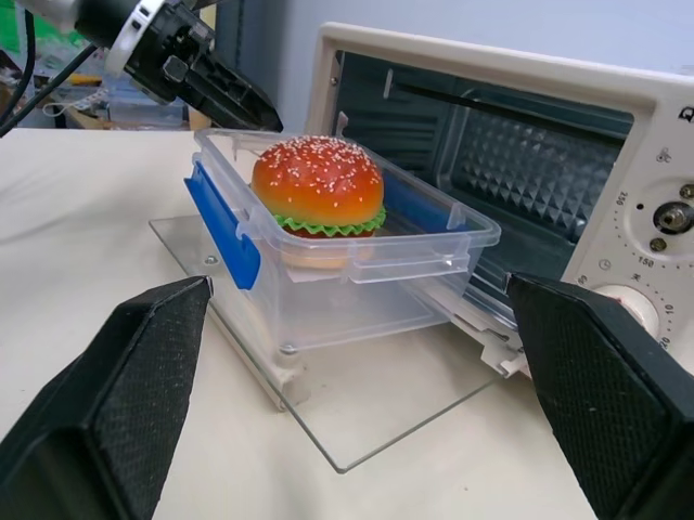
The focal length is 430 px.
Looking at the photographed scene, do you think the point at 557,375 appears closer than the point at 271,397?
Yes

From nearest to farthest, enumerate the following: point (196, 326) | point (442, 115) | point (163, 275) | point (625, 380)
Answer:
point (625, 380), point (196, 326), point (163, 275), point (442, 115)

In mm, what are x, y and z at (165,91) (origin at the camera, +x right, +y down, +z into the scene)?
(-124, -118, 300)

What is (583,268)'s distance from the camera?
0.794 ft

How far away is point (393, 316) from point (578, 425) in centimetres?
18.9

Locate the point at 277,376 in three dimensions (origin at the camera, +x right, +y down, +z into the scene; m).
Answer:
(-0.038, 0.069, 0.251)

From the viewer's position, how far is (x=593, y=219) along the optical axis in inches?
9.25

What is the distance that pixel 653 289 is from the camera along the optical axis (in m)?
0.212

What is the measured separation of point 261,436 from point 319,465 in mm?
34

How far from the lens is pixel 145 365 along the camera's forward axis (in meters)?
0.068

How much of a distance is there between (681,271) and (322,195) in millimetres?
189

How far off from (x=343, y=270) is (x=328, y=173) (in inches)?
3.12

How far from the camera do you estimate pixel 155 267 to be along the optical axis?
33.8 centimetres

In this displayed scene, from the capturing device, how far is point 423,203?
302 mm

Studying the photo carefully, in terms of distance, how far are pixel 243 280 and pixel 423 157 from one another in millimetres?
341

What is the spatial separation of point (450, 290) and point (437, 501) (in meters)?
0.119

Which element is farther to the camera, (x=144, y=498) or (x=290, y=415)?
(x=290, y=415)

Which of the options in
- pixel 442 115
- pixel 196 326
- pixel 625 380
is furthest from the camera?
pixel 442 115

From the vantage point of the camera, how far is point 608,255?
229mm

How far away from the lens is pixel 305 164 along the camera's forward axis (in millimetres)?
270

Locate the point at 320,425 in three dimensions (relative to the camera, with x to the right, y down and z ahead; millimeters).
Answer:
(-11, 90, 231)

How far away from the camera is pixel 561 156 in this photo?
399 millimetres

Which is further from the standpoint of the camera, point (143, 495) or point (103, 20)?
point (103, 20)
